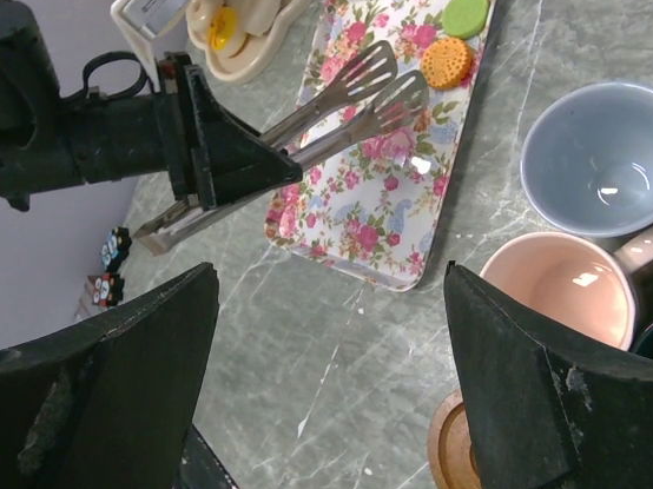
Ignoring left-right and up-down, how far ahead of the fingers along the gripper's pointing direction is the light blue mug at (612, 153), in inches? The light blue mug at (612, 153): 5.5 inches.
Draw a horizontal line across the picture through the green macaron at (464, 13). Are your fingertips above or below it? In the picture, the fingertips are below the green macaron at (464, 13).
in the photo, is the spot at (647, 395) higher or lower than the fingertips In the photo, the spot at (647, 395) appears lower than the fingertips.
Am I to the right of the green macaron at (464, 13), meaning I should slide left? Nope.
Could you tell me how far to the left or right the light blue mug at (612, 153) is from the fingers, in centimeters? That's 17.4 centimeters right.
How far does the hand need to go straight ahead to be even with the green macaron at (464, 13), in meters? 0.328 meters.
